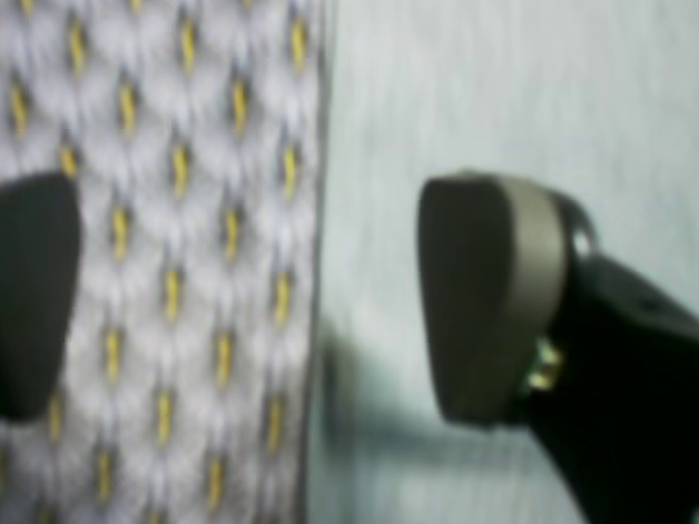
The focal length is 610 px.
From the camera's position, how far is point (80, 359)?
19.6cm

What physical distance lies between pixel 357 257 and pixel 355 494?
7.8cm

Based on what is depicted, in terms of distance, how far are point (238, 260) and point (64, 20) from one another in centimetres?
10.2

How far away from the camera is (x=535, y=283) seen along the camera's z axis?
0.261ft

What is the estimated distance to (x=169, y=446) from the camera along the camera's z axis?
19.9cm

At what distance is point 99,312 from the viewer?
196 mm

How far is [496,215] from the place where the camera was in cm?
8.4

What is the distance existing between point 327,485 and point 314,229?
8.5 cm

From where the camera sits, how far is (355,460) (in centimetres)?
20.4

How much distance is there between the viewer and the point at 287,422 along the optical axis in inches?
7.96

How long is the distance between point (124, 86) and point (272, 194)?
0.062 meters

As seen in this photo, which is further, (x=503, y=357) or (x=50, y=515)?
(x=50, y=515)

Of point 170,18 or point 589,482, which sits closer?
point 589,482

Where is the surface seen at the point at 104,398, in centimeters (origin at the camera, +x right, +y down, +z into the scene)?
(-8.4, 4.7, 19.7)

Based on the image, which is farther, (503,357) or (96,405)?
(96,405)

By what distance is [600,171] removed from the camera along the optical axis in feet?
0.683

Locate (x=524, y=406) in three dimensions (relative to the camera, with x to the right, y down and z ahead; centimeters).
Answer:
(2.4, 2.0, 9.1)

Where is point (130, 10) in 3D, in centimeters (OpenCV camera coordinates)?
(-7.4, -8.5, 19.3)

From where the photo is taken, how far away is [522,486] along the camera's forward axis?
0.681 feet

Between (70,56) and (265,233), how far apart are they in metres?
0.090

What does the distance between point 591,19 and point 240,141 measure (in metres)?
0.118
